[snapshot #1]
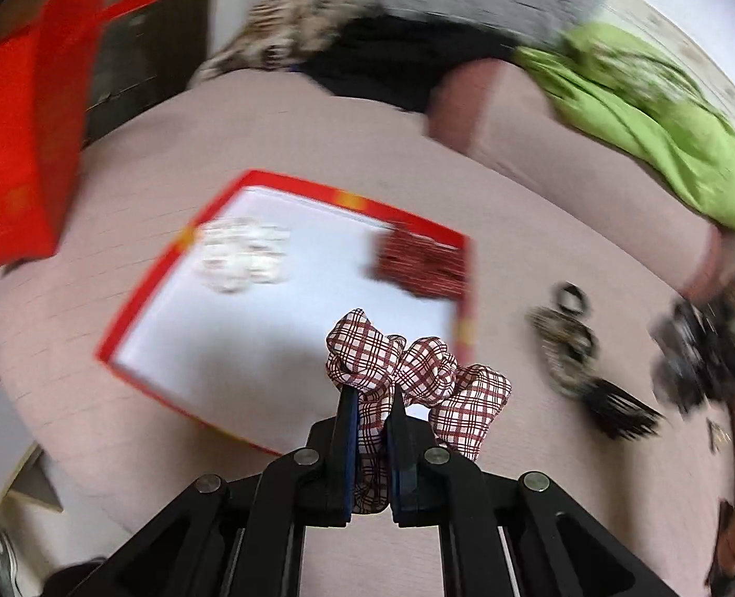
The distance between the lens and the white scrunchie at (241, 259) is 0.237 m.
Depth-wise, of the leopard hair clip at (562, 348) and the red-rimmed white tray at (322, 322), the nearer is the red-rimmed white tray.
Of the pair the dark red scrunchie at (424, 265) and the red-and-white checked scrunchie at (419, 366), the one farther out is the dark red scrunchie.
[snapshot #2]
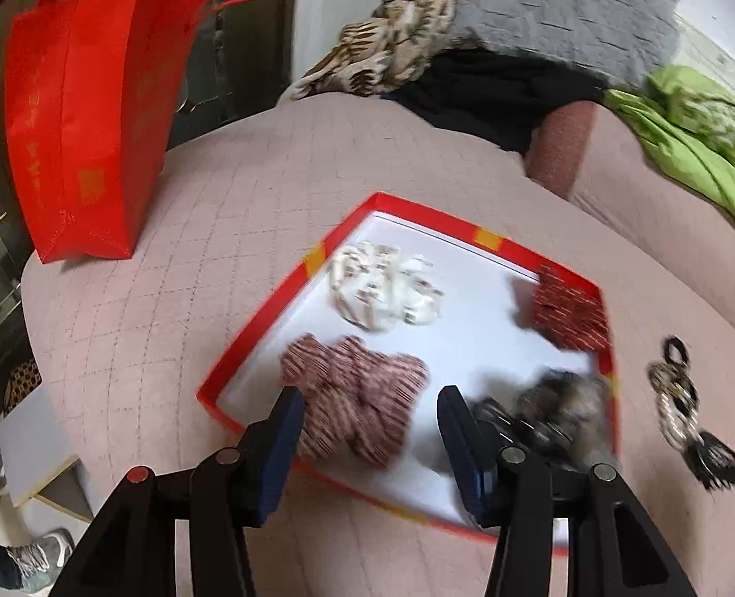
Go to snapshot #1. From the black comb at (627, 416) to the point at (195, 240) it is 0.479 m.
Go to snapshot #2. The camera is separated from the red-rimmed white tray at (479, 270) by 0.296 m.
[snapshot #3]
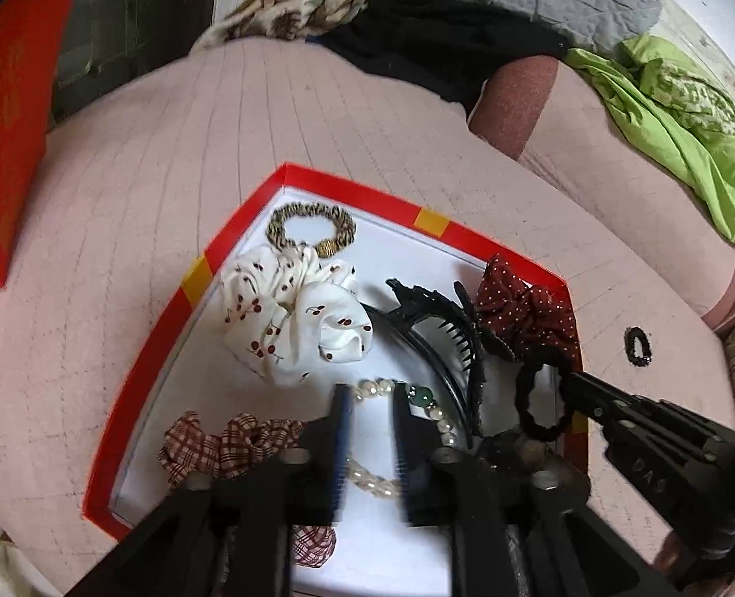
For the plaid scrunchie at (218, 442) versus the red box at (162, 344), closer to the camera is the plaid scrunchie.
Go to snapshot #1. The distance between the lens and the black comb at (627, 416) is 0.239 m.
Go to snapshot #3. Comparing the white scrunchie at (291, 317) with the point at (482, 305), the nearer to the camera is the white scrunchie at (291, 317).
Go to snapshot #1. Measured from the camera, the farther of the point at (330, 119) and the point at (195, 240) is the point at (330, 119).
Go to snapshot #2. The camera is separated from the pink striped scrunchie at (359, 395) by 0.167 m.
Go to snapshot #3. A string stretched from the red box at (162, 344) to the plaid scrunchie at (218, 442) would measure 0.064 m.
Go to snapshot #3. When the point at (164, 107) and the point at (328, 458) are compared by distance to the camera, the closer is the point at (328, 458).
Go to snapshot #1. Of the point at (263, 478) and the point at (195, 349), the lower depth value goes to the point at (263, 478).
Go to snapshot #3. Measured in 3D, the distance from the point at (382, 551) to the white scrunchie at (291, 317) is 0.126 m.
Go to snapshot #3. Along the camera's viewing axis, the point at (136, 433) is 0.121 m out.
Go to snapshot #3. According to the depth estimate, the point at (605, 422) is 0.111 m from the camera.
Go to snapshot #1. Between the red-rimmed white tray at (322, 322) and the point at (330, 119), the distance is 0.427 m.
